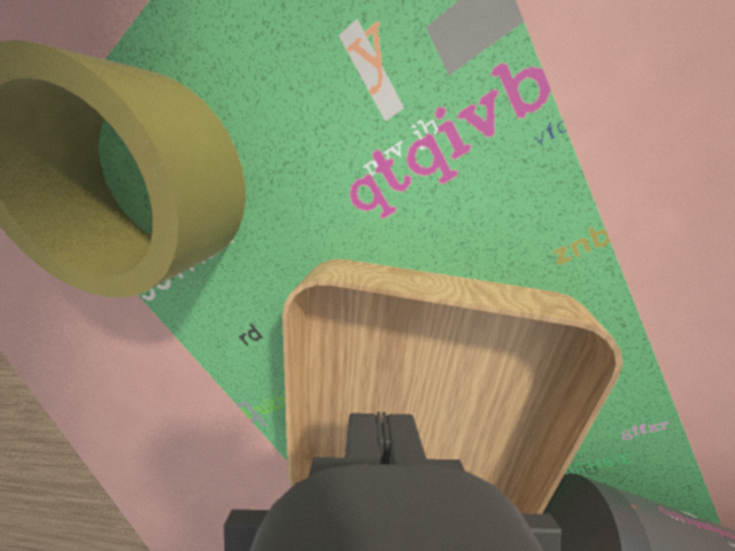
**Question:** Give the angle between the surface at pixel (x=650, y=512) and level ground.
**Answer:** approximately 78 degrees

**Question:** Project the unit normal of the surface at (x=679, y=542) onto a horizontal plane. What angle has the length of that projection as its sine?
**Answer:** approximately 80 degrees

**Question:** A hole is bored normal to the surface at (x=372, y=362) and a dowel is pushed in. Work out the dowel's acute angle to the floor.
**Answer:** approximately 90 degrees

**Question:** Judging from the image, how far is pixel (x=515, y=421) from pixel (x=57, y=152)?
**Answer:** approximately 283 millimeters

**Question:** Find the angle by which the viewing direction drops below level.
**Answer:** approximately 64 degrees

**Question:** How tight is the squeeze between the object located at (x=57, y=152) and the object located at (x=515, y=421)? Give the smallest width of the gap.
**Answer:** approximately 46 millimeters

